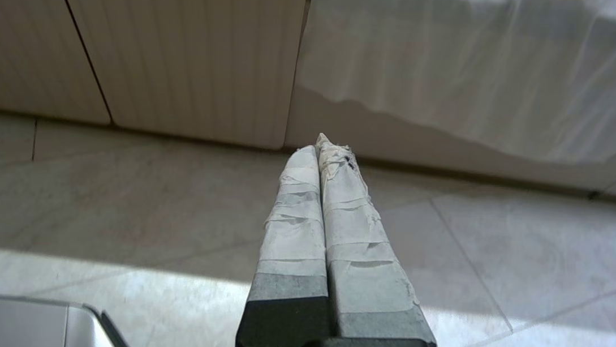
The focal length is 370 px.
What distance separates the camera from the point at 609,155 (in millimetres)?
850

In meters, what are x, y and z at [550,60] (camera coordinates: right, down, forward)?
(0.429, -0.200, 0.665)

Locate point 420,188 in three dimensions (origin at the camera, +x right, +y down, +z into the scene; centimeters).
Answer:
(28.5, 4.0, 94.3)

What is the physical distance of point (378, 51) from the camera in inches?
26.41

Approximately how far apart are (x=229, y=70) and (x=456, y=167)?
60.2 centimetres

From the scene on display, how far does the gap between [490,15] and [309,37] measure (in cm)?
30.3

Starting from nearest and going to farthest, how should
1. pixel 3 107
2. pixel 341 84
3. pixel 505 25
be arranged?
1. pixel 505 25
2. pixel 341 84
3. pixel 3 107

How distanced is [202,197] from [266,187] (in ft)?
0.499

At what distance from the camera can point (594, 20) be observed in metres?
0.617

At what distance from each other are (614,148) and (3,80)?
4.477ft

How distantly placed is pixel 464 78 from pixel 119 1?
0.639 meters

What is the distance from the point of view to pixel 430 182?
0.958m

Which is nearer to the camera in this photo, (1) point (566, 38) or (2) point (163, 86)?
(1) point (566, 38)

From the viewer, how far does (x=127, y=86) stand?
76.6 cm

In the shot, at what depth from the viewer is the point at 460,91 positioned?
725mm

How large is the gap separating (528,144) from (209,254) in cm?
73.4

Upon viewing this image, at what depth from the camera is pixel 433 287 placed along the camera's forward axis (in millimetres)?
793

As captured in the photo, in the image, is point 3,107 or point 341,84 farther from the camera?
point 3,107

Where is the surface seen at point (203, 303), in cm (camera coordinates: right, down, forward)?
(-20.5, 25.3, 69.5)

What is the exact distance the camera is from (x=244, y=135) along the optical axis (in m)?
0.872

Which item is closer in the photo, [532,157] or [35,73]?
[35,73]

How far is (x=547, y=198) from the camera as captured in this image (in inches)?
38.80

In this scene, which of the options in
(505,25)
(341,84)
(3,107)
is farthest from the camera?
(3,107)
